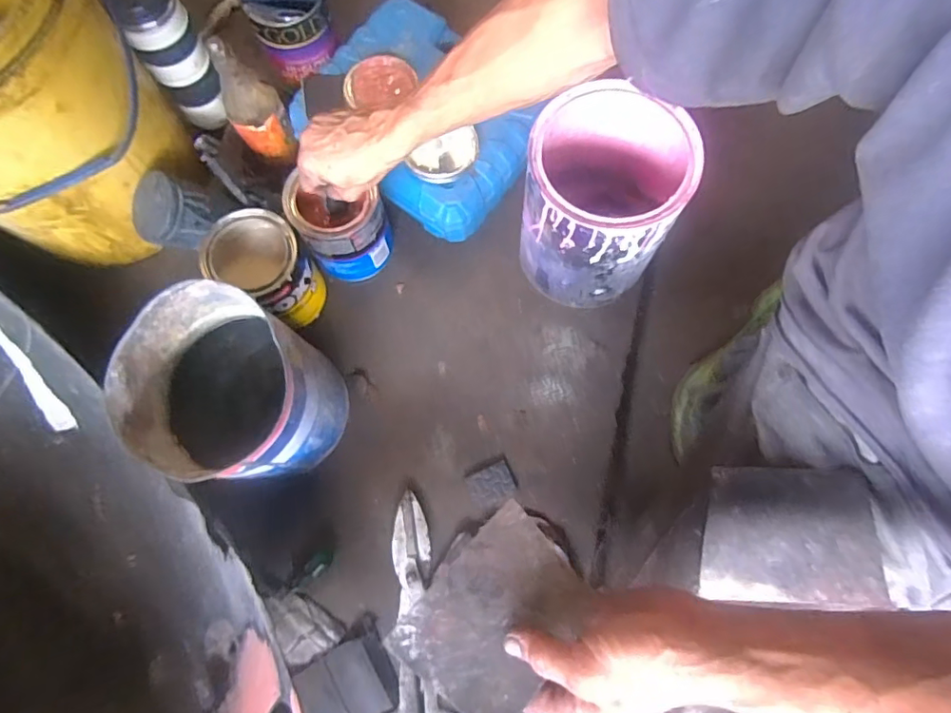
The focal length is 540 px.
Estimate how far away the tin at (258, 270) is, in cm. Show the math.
Opposite edges: (208, 233), (326, 301)
Actual span ≈ 16.1 cm
Span in pixels = sqrt((326 - 208)^2 + (301 - 233)^2) = 136 px
Depth = focal length * actual span / span in pixels = 540 * 16.1 / 136 = 63.9 cm
